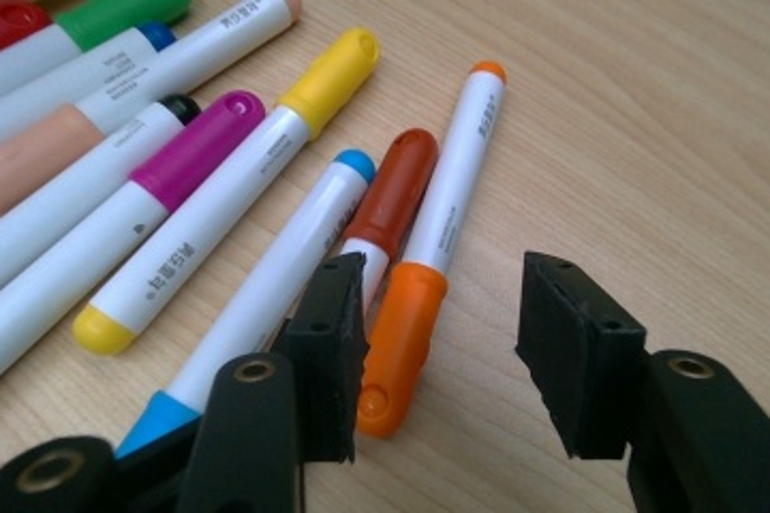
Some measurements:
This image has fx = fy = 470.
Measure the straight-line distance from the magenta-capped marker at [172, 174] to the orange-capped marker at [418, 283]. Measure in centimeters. 7.9 cm
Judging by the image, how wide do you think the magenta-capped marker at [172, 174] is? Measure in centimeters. 1.5 cm
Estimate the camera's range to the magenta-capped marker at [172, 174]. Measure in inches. 5.4 in
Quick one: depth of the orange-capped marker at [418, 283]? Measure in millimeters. 131 mm
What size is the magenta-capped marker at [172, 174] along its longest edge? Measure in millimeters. 44 mm
